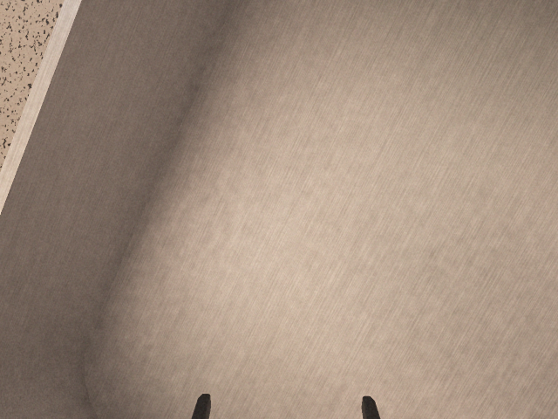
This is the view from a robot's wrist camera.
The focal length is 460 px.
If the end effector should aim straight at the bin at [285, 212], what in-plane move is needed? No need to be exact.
0 centimeters left and 2 centimeters up
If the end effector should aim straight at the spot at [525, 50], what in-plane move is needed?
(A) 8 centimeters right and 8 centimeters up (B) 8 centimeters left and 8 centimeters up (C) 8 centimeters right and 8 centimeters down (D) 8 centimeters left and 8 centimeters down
(A)
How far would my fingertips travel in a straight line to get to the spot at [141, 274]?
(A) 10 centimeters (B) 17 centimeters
(A)
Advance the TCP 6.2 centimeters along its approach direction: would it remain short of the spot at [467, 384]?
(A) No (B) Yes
(A)
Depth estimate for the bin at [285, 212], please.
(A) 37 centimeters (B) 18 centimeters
(B)
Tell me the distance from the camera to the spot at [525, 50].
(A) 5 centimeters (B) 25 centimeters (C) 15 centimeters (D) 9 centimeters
(C)
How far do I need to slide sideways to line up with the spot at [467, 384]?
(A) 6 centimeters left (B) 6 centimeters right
(B)
